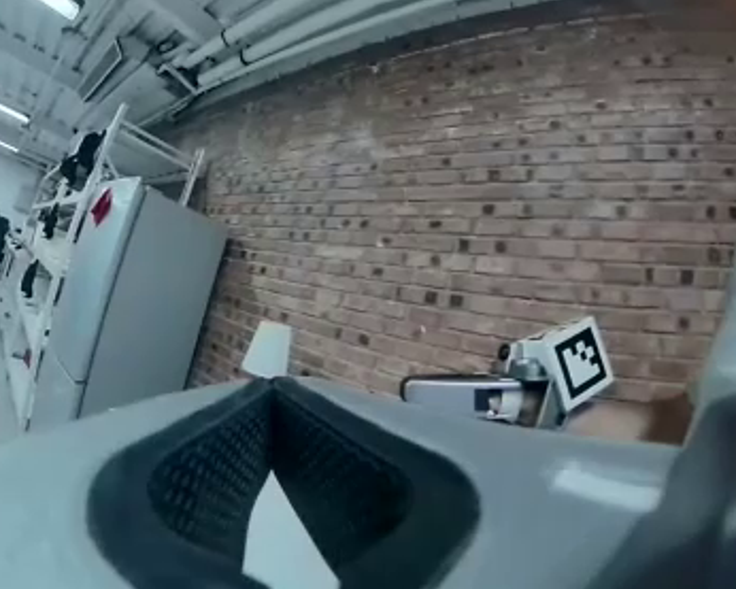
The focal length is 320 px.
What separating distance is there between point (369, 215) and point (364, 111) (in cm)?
52.1

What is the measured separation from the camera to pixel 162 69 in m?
1.550

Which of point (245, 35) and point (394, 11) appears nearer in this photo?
point (394, 11)

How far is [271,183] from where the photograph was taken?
58.04 inches

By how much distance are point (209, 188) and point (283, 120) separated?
642 mm

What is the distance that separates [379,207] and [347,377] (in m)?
0.628

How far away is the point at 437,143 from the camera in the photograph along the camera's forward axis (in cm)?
113.5

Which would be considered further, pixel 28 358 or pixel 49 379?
pixel 28 358

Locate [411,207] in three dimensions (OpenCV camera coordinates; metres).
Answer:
(0.163, -0.305, 1.143)

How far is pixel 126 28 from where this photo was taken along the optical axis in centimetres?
143.4

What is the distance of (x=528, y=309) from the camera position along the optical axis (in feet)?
3.095

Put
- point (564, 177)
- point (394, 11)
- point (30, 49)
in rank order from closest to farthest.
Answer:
point (564, 177) → point (394, 11) → point (30, 49)

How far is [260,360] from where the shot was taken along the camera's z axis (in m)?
1.034

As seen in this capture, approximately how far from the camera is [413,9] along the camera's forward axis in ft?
3.534

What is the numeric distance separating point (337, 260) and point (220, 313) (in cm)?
67.8

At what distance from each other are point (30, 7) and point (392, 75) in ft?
9.982

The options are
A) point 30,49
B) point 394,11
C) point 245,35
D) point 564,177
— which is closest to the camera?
point 564,177

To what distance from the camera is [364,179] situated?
4.077 feet

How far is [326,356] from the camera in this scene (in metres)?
1.183

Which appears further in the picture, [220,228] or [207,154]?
[207,154]

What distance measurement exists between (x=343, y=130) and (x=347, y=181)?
0.279 meters

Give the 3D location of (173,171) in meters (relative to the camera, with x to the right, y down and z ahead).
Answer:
(-1.279, -0.807, 1.752)

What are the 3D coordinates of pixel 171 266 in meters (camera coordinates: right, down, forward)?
(-0.825, -0.094, 1.185)
